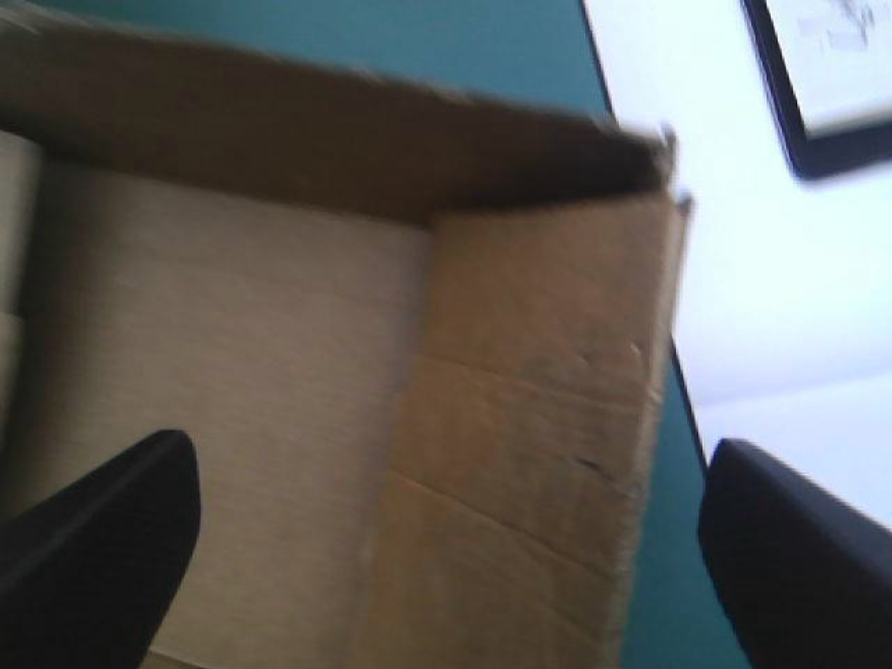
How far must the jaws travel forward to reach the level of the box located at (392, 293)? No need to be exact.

Something like 15 cm.

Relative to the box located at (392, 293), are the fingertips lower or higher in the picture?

The fingertips are lower in the picture.

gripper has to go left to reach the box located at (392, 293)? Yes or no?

yes

